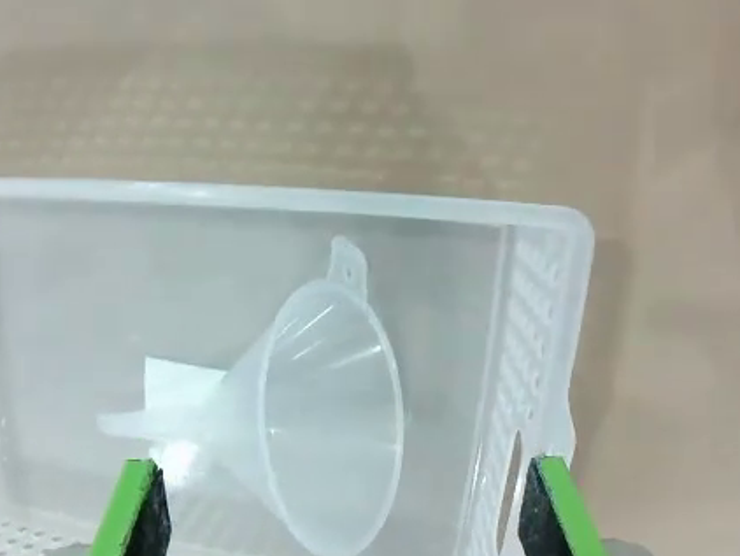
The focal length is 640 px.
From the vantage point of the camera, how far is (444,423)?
28.2 cm

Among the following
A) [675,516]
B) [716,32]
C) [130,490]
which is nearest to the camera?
[130,490]

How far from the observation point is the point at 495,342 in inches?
10.64

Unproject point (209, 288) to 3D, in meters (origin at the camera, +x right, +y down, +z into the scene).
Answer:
(-0.071, 0.004, 0.278)

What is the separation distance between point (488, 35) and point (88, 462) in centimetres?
28.5

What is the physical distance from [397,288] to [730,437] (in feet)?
0.59

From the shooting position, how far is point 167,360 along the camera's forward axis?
28.8 centimetres

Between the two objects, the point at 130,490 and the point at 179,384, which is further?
the point at 179,384

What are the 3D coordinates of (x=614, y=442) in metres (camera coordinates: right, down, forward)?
(0.115, 0.075, 0.276)

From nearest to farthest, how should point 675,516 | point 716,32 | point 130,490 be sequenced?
point 130,490
point 716,32
point 675,516

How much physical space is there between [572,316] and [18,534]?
12.21 inches

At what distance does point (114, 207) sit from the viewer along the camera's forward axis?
273 millimetres

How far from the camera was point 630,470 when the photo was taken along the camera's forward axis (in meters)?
0.28

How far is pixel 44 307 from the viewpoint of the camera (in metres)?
0.29

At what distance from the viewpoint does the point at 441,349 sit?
0.27 meters

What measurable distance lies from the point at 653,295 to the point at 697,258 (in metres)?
0.03

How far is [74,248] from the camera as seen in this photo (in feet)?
0.92

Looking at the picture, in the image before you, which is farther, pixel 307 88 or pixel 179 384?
pixel 179 384

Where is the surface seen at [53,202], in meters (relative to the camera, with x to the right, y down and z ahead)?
(-0.149, -0.037, 0.275)

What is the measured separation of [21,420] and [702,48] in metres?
0.38

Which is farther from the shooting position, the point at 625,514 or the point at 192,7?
the point at 625,514

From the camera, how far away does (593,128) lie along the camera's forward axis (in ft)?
0.81

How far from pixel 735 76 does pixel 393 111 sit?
0.15 metres
